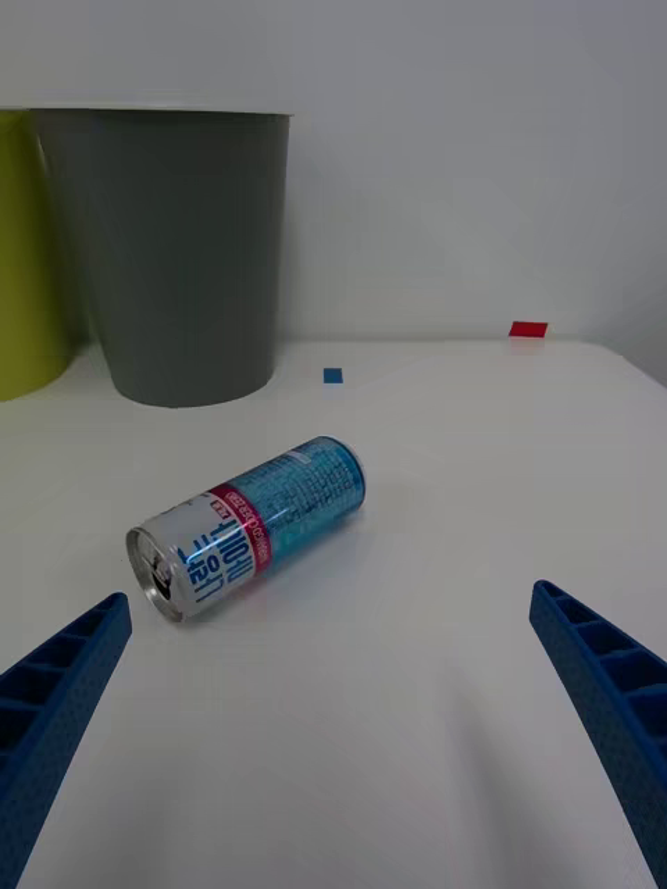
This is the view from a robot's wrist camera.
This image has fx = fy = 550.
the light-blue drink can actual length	14 centimeters
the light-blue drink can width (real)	5 centimeters
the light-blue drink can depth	28 centimeters
